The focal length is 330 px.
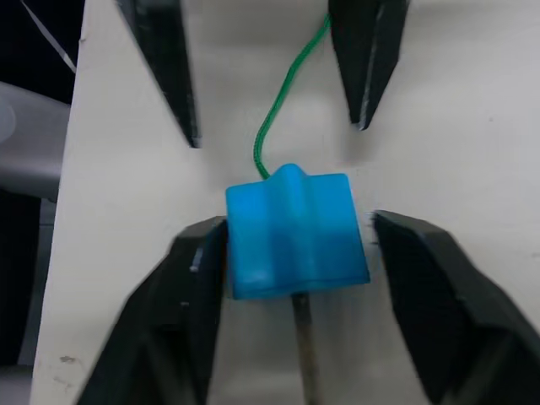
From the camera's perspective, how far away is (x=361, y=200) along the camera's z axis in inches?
4.04

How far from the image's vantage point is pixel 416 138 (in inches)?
4.27

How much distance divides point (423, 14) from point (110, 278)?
0.142 meters

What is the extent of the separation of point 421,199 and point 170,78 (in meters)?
0.080

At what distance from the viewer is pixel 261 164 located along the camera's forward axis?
0.354ft

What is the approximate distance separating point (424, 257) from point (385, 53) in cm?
5.0

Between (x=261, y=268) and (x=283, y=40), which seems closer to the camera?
(x=261, y=268)

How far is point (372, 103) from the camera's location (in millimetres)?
89

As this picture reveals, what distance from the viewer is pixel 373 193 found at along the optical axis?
10.3cm

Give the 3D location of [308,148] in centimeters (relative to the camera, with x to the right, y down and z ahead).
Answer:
(1.3, -1.7, 11.0)

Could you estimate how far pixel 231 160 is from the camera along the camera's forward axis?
10.9 centimetres

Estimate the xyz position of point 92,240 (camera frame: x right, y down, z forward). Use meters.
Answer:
(-0.055, 0.013, 0.102)

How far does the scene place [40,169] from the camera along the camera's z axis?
9.71 inches

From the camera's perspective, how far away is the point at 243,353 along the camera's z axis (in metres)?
0.089

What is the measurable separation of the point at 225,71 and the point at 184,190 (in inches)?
1.85

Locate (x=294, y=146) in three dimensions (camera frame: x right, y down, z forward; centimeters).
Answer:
(0.8, -1.8, 11.0)

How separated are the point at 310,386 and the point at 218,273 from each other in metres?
0.038

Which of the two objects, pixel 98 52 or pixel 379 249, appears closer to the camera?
pixel 379 249

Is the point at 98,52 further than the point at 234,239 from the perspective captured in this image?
Yes

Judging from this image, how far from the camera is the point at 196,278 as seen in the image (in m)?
0.069

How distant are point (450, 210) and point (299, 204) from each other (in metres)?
0.050
